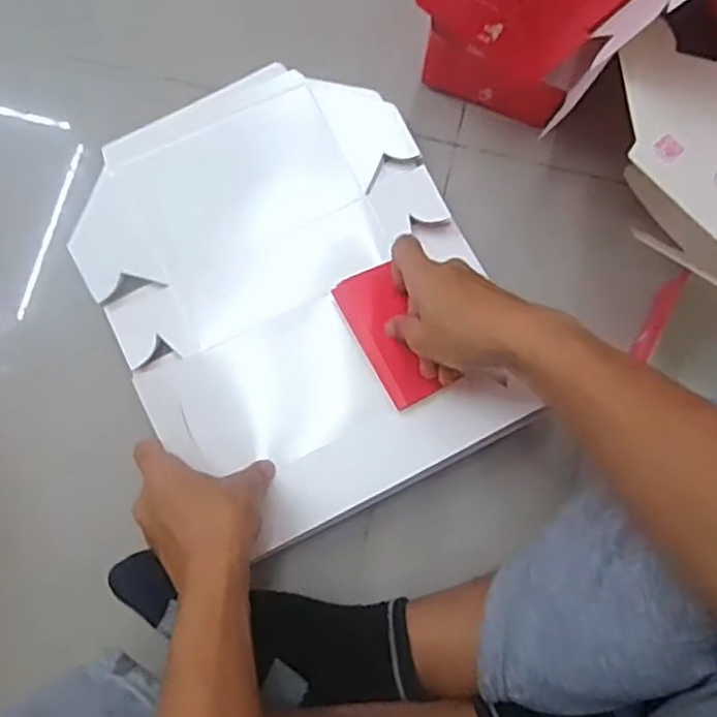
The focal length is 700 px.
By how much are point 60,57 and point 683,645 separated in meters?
1.604

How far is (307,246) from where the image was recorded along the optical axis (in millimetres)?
575

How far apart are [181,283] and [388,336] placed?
17.5 centimetres

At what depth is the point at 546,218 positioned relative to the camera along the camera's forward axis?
1.946ft

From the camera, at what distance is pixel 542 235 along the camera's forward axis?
1.962 feet

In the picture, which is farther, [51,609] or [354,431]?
[51,609]

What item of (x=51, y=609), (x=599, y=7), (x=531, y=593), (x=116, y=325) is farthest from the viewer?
(x=51, y=609)

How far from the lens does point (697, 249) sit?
1.440 feet

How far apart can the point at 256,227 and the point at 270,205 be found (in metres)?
0.023

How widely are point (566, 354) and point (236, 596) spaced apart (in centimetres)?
22.9

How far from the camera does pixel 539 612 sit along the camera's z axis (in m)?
0.418

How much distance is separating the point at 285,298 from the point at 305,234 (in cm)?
5.7

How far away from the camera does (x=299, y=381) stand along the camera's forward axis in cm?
55.2

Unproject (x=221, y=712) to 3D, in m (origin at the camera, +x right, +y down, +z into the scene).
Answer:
(-0.066, 0.171, 0.340)

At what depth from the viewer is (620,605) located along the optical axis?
0.399 m

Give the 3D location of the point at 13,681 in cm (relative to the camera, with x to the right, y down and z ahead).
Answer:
(-29.4, 27.6, 60.1)

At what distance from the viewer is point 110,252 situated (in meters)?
0.568

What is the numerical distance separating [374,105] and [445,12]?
106 mm

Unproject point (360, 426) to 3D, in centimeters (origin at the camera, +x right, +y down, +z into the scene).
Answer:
(0.1, 5.2, 53.8)

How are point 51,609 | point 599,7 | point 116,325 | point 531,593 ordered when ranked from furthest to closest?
point 51,609 → point 116,325 → point 599,7 → point 531,593

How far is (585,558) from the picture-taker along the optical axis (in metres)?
0.410

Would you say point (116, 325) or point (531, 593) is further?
point (116, 325)
